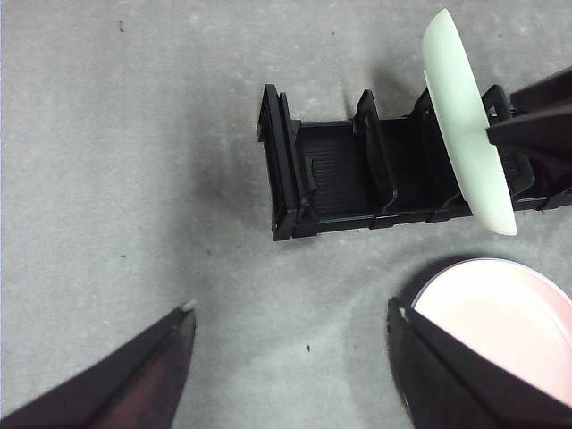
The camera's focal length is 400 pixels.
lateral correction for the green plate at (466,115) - Right.
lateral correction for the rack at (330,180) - Right.
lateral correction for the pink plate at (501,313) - Right.
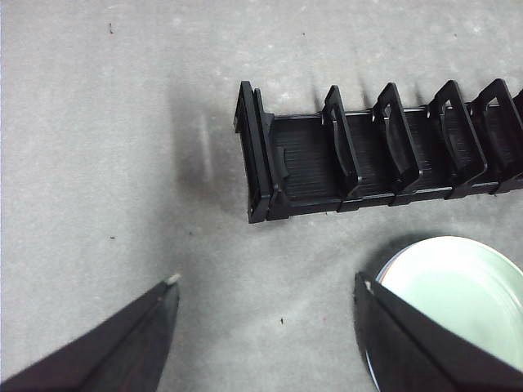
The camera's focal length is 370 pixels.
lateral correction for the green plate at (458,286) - Right.
